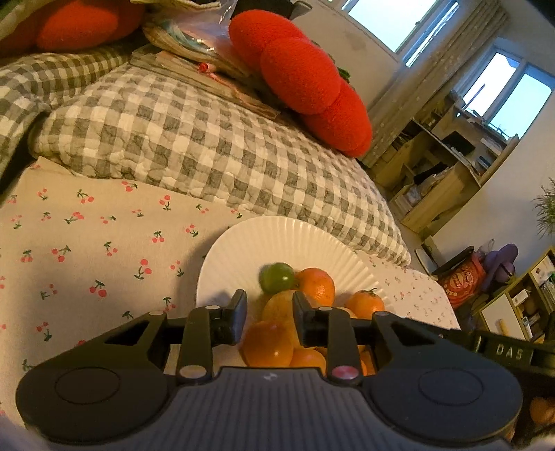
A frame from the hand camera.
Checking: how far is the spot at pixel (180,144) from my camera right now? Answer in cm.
22.6cm
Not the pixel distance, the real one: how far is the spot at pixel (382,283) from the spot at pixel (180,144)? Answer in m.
0.324m
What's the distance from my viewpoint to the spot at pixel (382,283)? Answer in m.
0.356m
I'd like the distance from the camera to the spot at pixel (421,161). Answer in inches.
78.9in
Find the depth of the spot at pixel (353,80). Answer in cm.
179.9cm
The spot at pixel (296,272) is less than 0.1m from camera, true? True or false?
false
